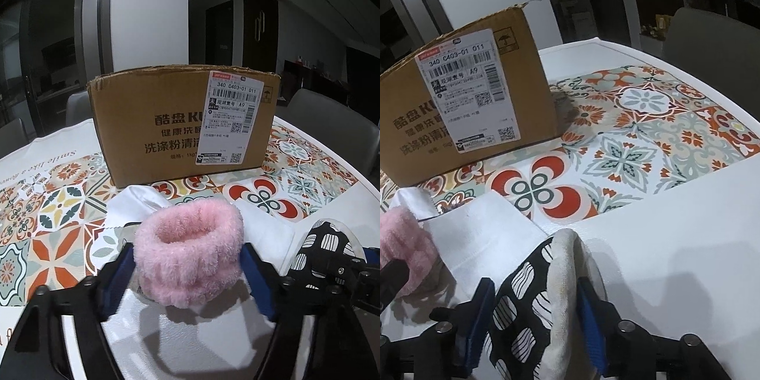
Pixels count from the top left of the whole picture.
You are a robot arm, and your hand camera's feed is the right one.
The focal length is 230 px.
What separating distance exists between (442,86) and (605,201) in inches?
7.10

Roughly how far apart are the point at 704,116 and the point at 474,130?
10.83 inches

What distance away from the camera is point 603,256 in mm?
155

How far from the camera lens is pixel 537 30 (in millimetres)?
1150

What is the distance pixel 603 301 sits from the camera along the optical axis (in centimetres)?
9.1

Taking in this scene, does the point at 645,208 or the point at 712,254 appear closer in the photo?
the point at 712,254

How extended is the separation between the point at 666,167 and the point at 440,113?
22.3 cm

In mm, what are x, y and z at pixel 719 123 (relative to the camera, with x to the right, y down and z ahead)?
(191, -90, 237)

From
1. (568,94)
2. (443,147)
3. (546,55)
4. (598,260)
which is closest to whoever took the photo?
(598,260)

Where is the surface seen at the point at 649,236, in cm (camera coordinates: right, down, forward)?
(5.9, 3.2, 15.9)

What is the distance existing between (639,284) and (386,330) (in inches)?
8.65

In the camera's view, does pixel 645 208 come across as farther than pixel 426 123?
No

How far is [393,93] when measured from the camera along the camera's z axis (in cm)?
16.0

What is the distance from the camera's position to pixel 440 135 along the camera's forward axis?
0.698 ft

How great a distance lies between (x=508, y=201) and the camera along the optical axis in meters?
0.20

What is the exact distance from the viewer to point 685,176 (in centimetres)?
19.1

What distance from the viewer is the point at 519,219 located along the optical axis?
0.18 meters
